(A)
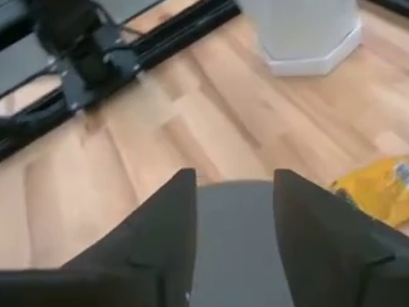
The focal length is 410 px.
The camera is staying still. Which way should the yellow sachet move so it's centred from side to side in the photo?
Left.
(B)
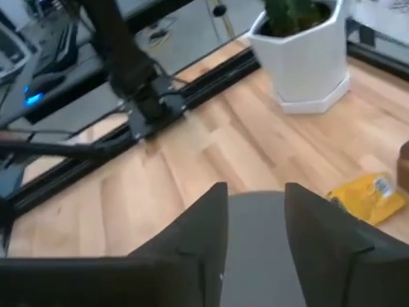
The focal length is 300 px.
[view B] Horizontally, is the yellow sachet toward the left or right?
Right.
